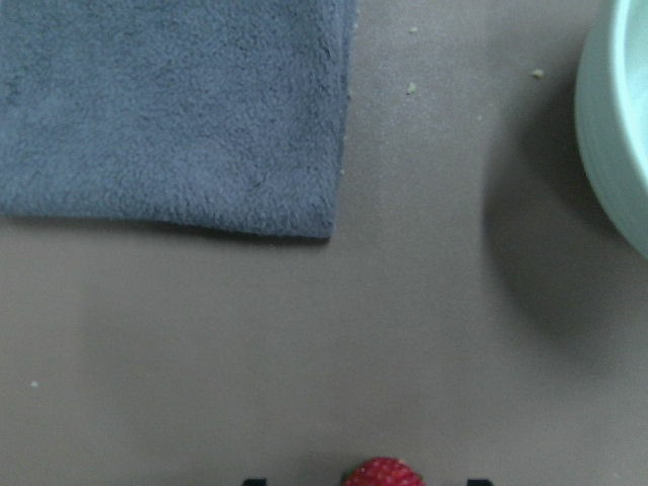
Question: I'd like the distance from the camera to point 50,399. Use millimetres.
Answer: 157mm

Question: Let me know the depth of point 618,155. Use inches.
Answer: 4.5in

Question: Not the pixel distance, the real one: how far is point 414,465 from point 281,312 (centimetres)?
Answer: 6.8cm

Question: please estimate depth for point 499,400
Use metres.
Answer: 0.159m

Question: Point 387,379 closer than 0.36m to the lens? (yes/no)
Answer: yes

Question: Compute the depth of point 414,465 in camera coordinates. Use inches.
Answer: 6.2in

